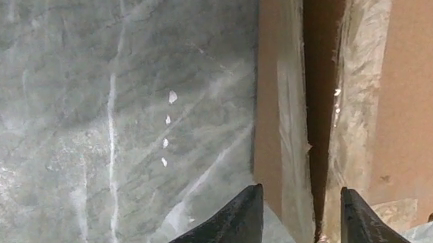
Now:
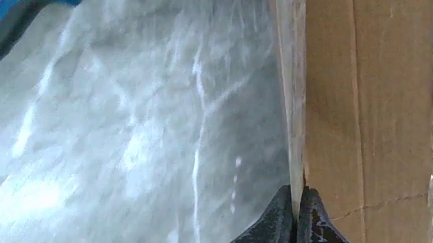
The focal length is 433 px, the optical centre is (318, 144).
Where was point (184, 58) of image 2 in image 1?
out of view
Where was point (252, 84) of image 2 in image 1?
out of view
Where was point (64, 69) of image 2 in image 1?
out of view
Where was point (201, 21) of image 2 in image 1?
out of view
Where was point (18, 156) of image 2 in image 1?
out of view
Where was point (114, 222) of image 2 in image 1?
out of view
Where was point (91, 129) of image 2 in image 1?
out of view
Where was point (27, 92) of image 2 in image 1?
out of view
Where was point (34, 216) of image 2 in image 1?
out of view
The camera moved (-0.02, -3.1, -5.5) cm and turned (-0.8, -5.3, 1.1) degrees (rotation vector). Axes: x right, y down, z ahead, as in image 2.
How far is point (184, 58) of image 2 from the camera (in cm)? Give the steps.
Match in image 1: out of view, so can't triangulate
Estimated depth ≈ 20.4 cm
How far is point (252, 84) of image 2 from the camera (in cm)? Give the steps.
Match in image 1: out of view, so can't triangulate
Estimated depth ≈ 22.5 cm
